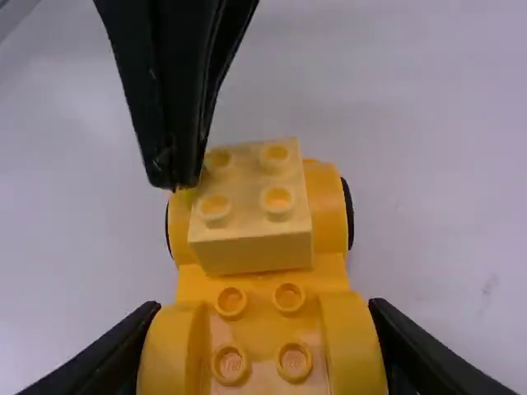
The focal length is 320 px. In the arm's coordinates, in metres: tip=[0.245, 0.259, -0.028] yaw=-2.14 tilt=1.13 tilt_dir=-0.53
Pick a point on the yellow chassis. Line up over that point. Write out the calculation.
Yellow chassis: pixel (264, 285)
Going straight down, the gripper lands at: (266, 319)
Gap right in the image ≈ 0.000 m
Gap up in the image ≈ 0.007 m
Image right, in the arm's axes = (cos(yaw), sin(yaw)) = (cos(-2.14), sin(-2.14)) = (-0.539, -0.842)
Image up, in the arm's axes = (-sin(yaw), cos(yaw)) = (0.842, -0.539)
Move = gap right · image right + gap up · image up = 0.000 · (-0.539, -0.842) + 0.007 · (0.842, -0.539) = (0.006, -0.004) m
Target = tip + move = (0.245, 0.259) + (0.006, -0.004) = (0.251, 0.255) m
Length of the move = √(0.006² + (-0.004)²) = 0.007 m
Lined up before the move (within 0.02 m)? 0.007 < 0.02, so yes
